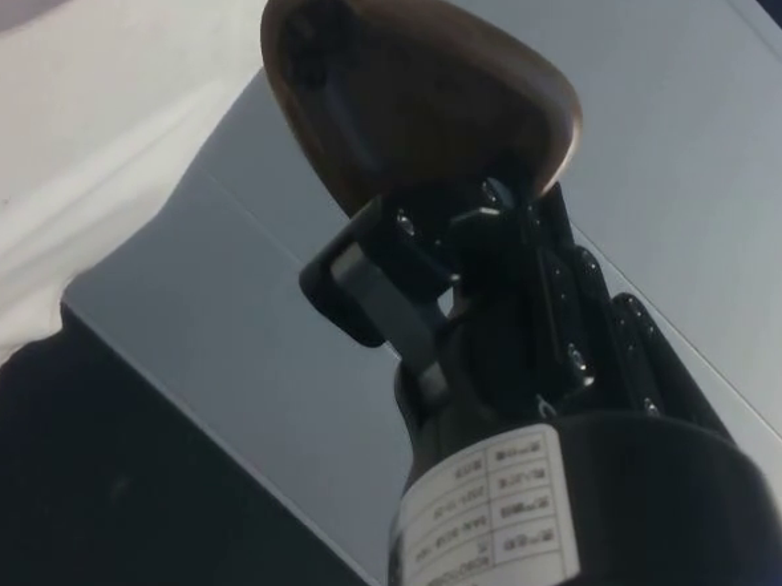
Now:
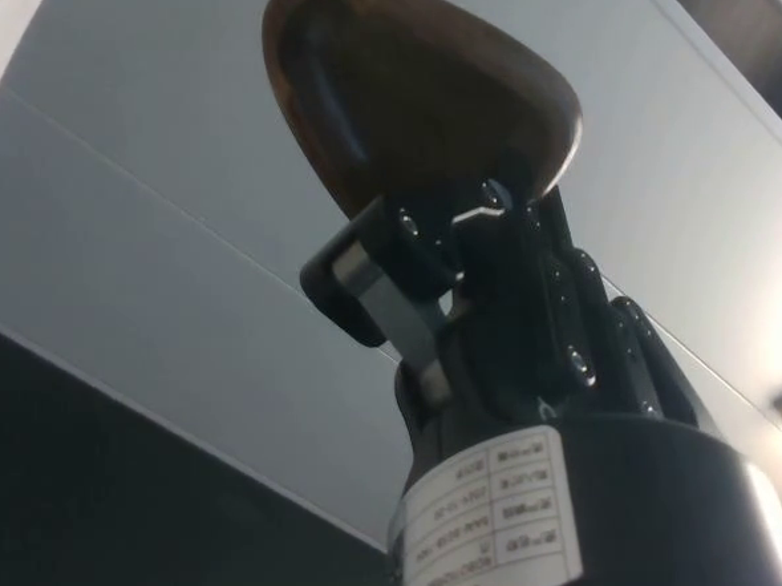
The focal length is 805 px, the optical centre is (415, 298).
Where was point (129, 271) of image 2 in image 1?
[293, 362]
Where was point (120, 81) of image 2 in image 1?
[313, 186]
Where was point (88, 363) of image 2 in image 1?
[243, 444]
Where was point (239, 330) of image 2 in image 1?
[386, 435]
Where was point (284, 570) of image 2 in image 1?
out of view
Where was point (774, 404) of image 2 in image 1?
out of view
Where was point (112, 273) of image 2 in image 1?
[278, 361]
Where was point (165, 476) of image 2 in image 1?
[293, 571]
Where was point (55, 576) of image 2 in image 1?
out of view
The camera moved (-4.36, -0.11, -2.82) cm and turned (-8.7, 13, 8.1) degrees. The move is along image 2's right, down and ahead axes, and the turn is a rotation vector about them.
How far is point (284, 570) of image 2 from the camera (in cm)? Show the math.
Match in image 1: out of view, so can't triangulate
Depth ≈ 162.7 cm
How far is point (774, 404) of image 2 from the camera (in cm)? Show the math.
Match in image 1: out of view, so can't triangulate
Depth ≈ 165.4 cm
